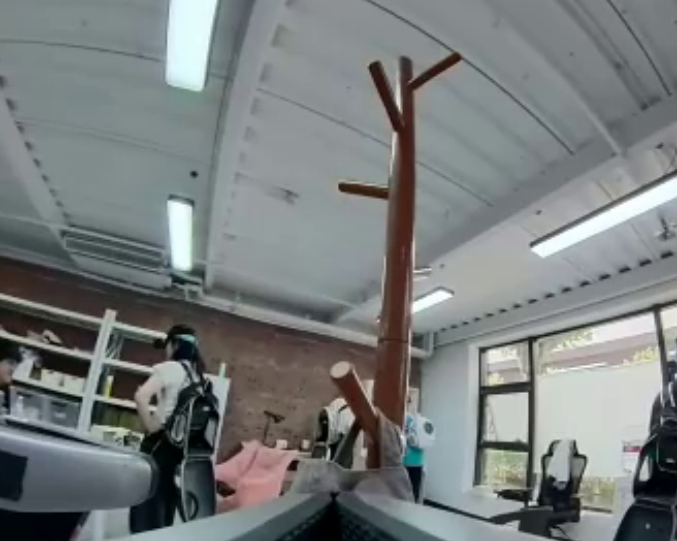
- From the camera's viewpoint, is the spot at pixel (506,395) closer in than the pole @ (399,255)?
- No.
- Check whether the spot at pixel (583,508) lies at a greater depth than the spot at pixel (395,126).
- Yes.
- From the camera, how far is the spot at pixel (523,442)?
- 3.32 metres.
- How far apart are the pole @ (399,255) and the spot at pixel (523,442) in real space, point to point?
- 4.41 metres.
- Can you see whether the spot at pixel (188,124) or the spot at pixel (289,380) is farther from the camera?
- The spot at pixel (289,380).
